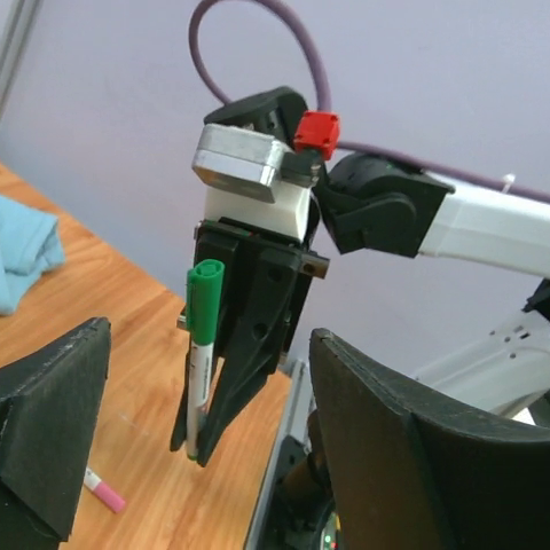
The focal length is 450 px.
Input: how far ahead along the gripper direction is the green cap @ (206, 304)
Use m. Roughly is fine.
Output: 0.03
